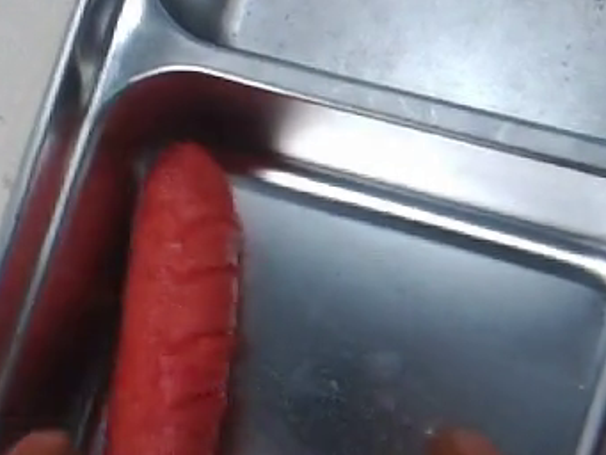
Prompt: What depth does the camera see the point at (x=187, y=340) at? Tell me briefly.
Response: About 7.9 in from the camera.

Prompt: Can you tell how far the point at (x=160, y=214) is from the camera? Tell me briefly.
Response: Around 8.2 in.

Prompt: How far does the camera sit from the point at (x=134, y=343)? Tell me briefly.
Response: I'd estimate 8.0 in.

